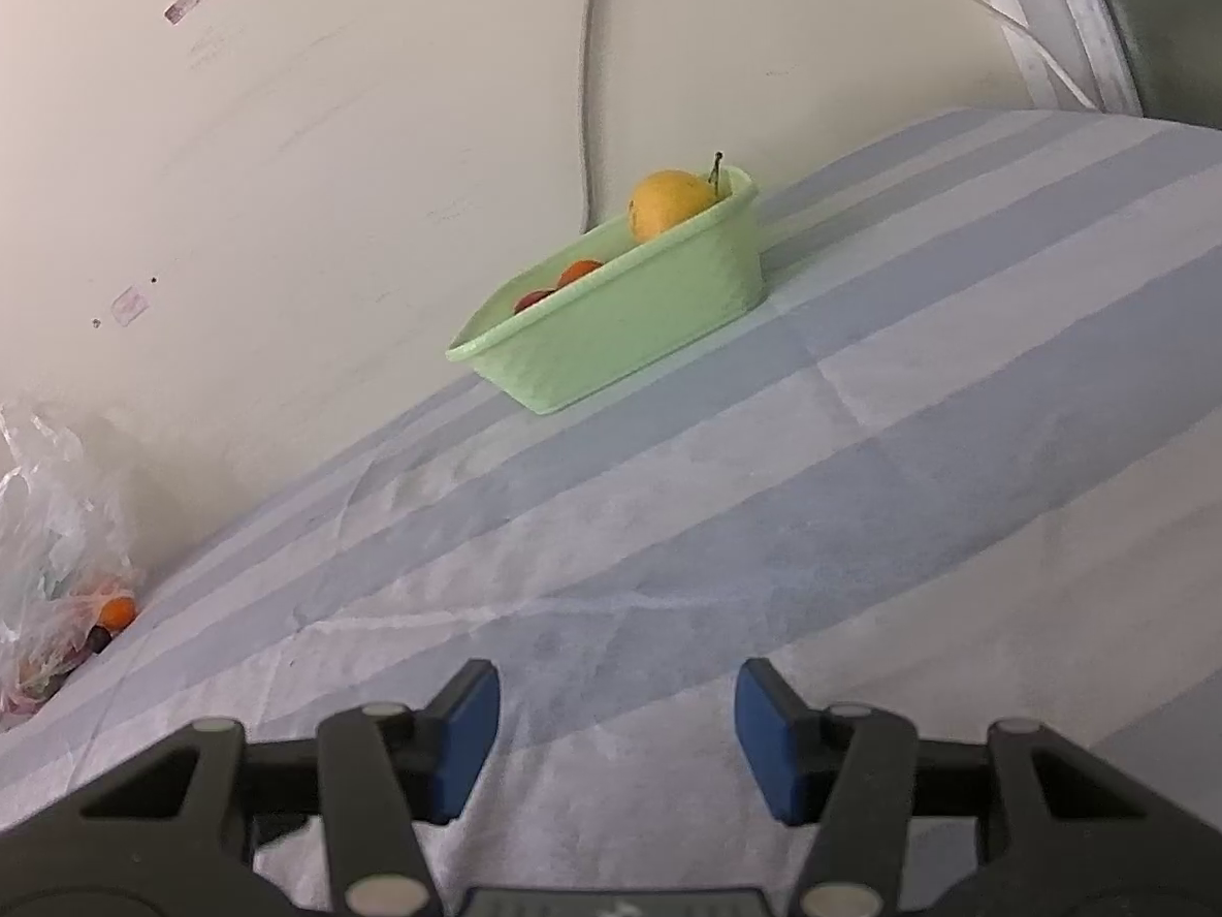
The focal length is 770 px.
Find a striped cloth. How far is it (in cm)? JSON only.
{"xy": [1082, 421], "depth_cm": 17.3}
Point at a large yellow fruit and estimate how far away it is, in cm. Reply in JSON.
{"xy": [669, 197], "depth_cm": 40.7}
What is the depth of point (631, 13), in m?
0.475
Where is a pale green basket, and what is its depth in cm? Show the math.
Pixel: (657, 295)
Endpoints: (478, 373), (755, 225)
Size in pixels = √((755 − 478)² + (373 − 225)²) = 314 px
Actual size ≈ 14.9 cm
Distance from the camera = focal length × actual size / size in pixels = 770 × 14.9 / 314 = 36.5 cm
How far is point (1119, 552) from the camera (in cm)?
13.9
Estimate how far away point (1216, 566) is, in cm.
12.0
